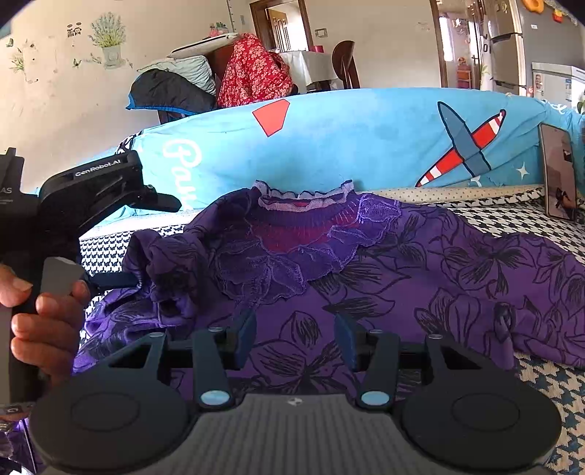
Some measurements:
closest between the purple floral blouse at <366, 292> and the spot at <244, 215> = the purple floral blouse at <366, 292>
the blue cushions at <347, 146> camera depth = 0.38 m
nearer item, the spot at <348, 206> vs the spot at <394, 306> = the spot at <394, 306>
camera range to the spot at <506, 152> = 0.32 m
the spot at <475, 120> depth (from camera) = 0.32 m
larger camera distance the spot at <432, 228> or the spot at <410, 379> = the spot at <432, 228>
